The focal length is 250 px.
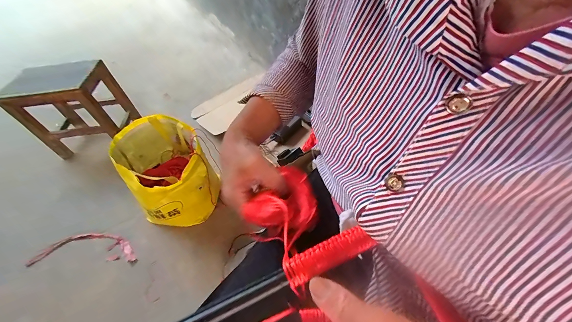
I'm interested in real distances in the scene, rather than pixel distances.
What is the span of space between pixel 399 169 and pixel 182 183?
1.818 ft

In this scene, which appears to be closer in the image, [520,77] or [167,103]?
[520,77]

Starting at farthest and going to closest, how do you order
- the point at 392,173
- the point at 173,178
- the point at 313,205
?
the point at 173,178 > the point at 313,205 > the point at 392,173

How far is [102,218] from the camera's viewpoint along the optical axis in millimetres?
1111

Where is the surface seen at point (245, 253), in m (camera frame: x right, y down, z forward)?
(-0.112, 0.254, 0.681)

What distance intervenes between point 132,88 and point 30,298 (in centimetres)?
74.1

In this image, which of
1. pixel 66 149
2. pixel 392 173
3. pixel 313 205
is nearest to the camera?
pixel 392 173

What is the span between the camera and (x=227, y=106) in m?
1.165

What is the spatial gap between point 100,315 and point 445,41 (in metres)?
0.845

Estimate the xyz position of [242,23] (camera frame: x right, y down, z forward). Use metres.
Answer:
(-0.203, -0.645, 1.166)

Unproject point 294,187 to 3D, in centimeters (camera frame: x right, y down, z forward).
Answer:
(1.2, 3.5, 33.0)

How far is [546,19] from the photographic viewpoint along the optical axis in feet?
0.425

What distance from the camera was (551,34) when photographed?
12.0 centimetres

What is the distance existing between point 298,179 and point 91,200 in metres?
1.143

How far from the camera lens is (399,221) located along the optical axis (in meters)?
0.197

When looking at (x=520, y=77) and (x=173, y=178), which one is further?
(x=173, y=178)

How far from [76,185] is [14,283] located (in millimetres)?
425

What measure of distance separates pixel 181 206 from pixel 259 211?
0.489 m

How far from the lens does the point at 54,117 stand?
1103mm

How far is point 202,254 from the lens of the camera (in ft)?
2.361

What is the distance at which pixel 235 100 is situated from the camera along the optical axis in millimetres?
1193

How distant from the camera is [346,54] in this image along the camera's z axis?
1.045 ft

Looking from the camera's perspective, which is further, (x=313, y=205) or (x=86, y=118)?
(x=86, y=118)
